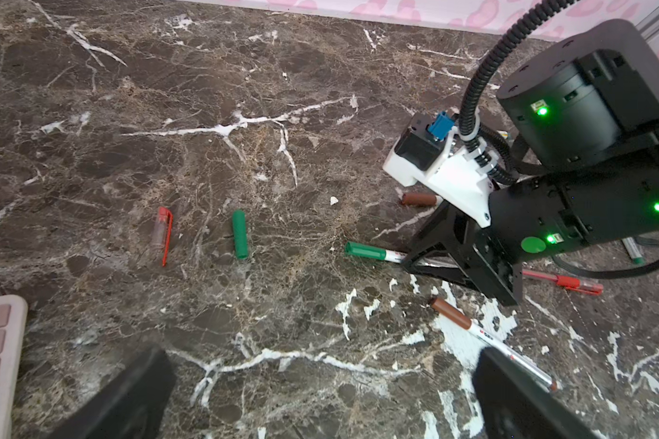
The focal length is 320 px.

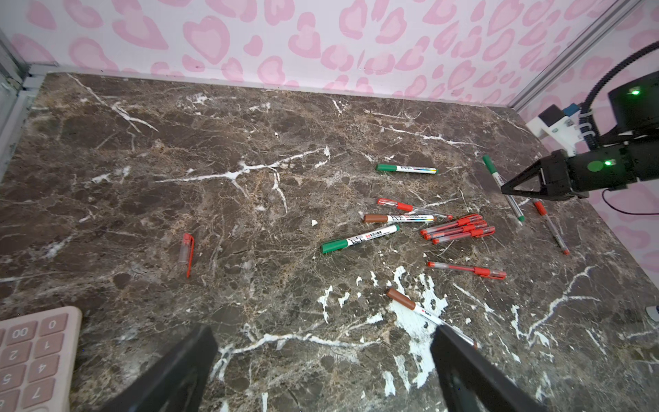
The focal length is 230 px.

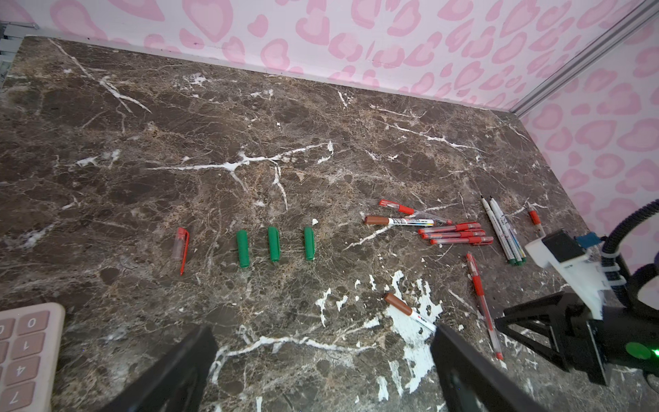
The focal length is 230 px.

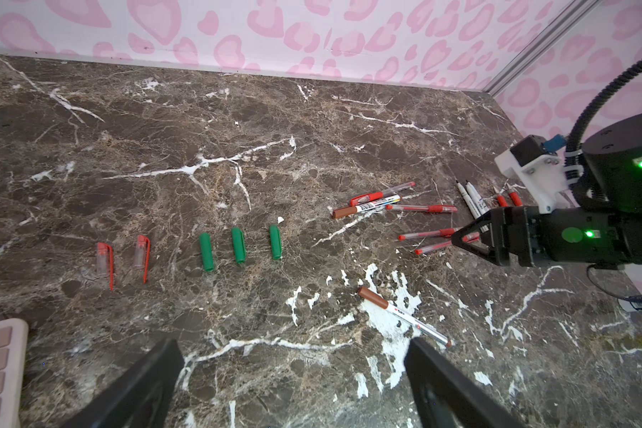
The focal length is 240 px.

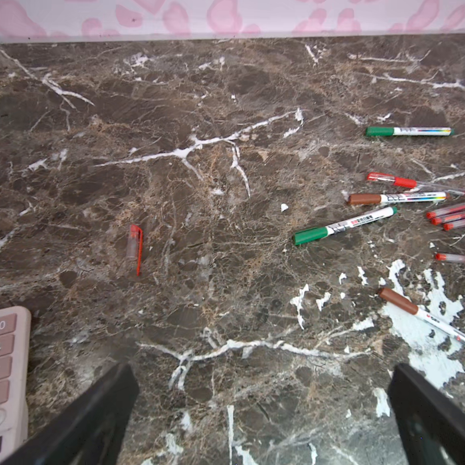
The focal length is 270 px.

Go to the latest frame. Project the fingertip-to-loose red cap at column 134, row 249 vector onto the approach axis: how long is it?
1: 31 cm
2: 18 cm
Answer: 2: 18 cm
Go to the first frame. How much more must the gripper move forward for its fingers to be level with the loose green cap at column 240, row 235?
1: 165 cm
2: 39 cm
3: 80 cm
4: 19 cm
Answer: 4: 19 cm
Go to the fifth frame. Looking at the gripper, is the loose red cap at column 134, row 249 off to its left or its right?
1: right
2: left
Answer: 2: left
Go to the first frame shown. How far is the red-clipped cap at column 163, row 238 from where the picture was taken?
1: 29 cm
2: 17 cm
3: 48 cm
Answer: 1: 29 cm
